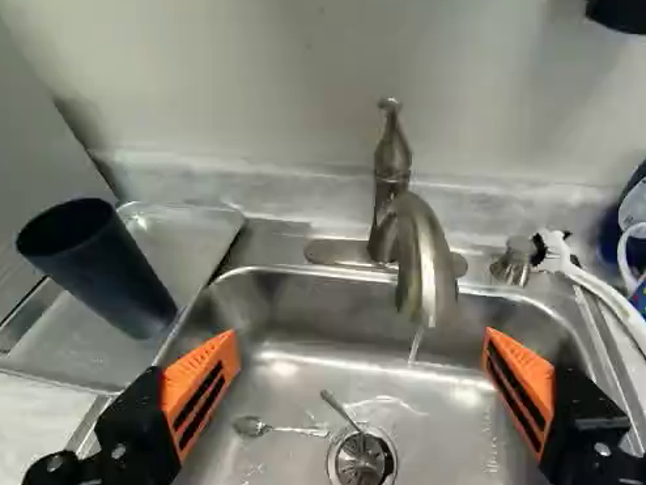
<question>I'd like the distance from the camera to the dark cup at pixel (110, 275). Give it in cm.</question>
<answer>34.5 cm</answer>
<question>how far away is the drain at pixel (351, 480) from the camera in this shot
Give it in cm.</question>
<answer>44.5 cm</answer>
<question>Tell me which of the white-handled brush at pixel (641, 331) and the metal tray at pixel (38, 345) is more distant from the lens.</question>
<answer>the metal tray</answer>
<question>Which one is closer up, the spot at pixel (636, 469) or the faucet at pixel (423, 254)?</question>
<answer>the spot at pixel (636, 469)</answer>
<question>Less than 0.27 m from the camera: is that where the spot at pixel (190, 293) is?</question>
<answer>no</answer>
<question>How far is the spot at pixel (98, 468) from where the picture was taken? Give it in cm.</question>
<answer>10.4 cm</answer>
